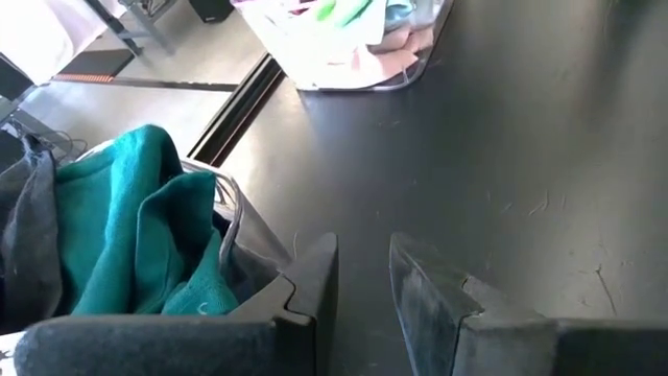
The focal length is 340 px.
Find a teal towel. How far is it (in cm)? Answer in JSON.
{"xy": [140, 240], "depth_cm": 13.7}
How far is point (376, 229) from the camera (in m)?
0.24
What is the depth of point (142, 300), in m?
0.14
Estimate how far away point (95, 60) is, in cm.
346.7
